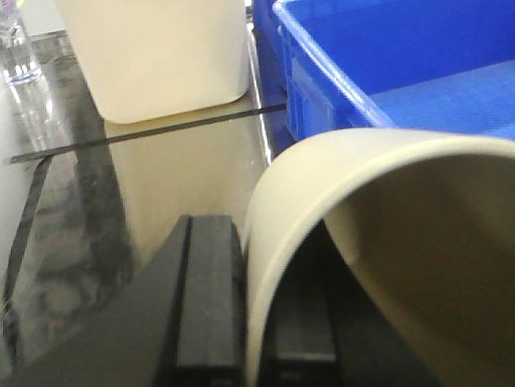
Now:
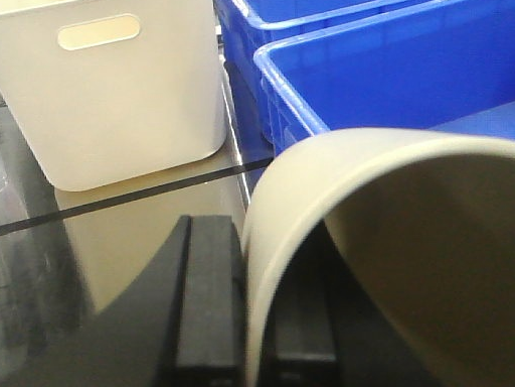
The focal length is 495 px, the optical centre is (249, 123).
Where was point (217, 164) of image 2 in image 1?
[241, 106]
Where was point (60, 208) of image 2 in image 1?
[108, 136]
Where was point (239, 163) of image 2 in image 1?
[259, 107]
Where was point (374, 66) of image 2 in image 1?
[377, 20]
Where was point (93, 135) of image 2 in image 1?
[139, 74]
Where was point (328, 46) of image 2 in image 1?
[337, 1]
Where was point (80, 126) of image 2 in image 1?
[129, 65]
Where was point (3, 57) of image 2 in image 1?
[72, 2]
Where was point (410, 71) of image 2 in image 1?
[409, 27]
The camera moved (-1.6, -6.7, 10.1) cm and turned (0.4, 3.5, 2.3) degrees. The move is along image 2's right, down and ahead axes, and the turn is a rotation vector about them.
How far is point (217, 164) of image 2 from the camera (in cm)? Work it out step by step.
Same point in image 1: (241, 106)
Lens distortion: small
With the camera's turn undone = (241, 106) rotated by (-0.4, -3.5, -2.3) degrees = (210, 110)
Disparity in y = 110 - 164 = -54 px
Pixels from centre = 110 - 123 = -13 px
Depth = (focal length * move down - pixels from centre * move ahead) / disparity = (495 * (-6.7) - (-13) * 10.1) / (-54) = (-3316.5 - (-131.3)) / (-54) = -3185.2 / (-54) = 59.0 cm
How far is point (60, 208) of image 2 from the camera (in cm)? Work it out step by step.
Same point in image 1: (108, 136)
Lens distortion: small
With the camera's turn undone = (108, 136) rotated by (-0.4, -3.5, -2.3) degrees = (75, 146)
Disparity in y = 146 - 208 = -62 px
Pixels from centre = 146 - 123 = 23 px
Depth = (focal length * move down - pixels from centre * move ahead) / disparity = (495 * (-6.7) - 23 * 10.1) / (-62) = (-3316.5 - 232.3) / (-62) = -3548.8 / (-62) = 57.2 cm
